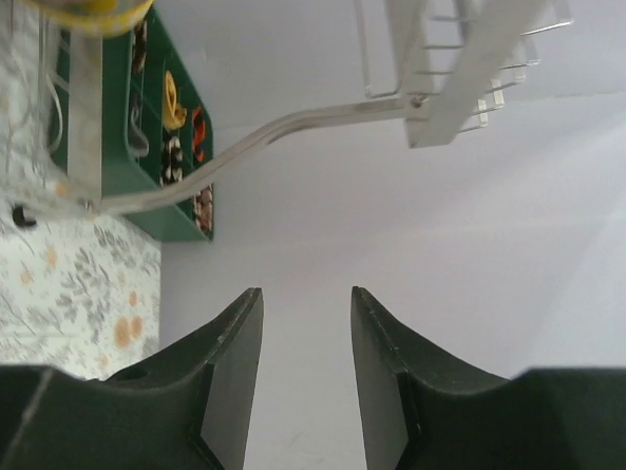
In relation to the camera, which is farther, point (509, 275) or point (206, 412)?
point (509, 275)

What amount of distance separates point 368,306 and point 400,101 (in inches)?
10.36

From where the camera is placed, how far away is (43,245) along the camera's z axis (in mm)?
385

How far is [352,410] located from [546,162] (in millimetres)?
532

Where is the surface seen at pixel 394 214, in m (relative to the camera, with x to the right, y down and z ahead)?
(0.139, -0.034, 0.711)

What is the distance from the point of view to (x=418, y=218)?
70.6cm

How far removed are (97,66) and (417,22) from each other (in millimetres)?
291

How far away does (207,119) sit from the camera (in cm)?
72.4

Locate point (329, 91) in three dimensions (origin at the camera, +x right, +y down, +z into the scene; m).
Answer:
(0.029, -0.249, 0.723)

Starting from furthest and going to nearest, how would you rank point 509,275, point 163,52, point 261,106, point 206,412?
point 261,106 > point 509,275 > point 163,52 > point 206,412

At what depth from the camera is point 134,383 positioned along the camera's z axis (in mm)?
65

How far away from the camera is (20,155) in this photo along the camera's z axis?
368 millimetres

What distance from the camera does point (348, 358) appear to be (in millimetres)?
641

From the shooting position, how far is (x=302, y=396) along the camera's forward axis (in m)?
0.625

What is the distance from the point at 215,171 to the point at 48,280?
7.70 inches

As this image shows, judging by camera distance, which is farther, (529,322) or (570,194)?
(570,194)

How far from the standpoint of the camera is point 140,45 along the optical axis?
0.495 metres

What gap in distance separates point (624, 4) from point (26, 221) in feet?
2.630

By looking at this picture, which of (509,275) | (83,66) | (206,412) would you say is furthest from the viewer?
(509,275)

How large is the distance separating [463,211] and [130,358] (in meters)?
0.558

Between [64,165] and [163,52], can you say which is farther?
[163,52]

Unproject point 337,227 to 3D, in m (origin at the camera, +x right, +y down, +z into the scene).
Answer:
(0.041, -0.012, 0.709)

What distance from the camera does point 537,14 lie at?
188 mm
